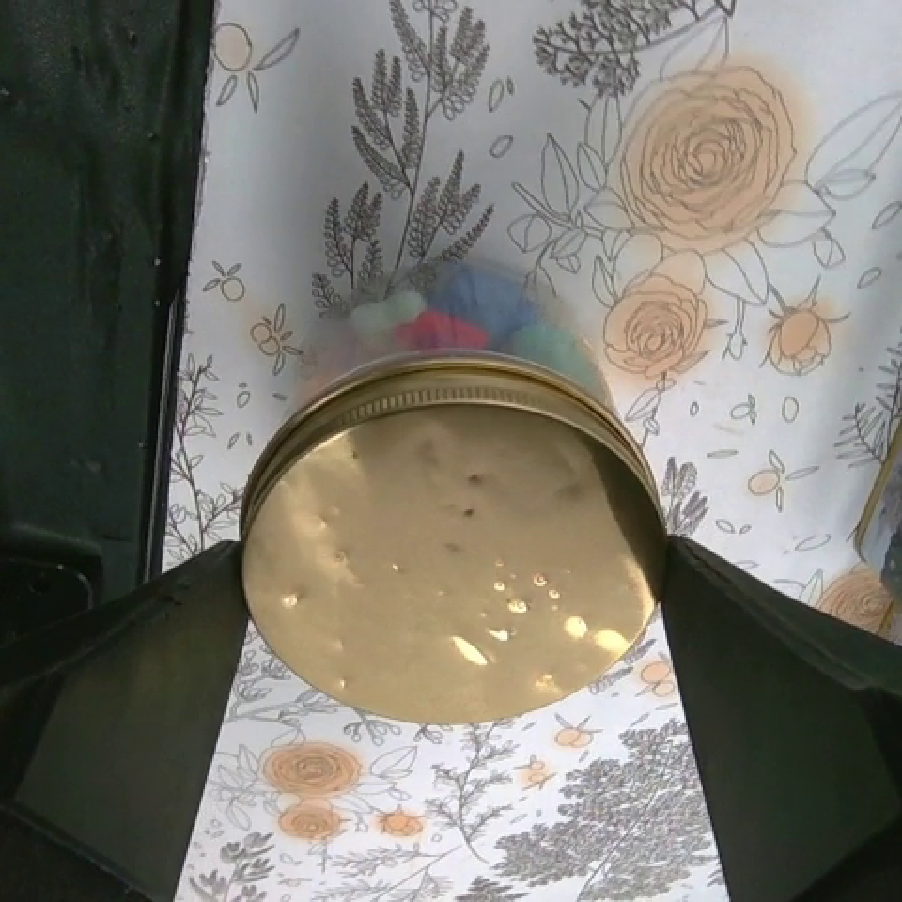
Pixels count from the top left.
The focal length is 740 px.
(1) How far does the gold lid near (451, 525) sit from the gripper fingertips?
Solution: 1.8 cm
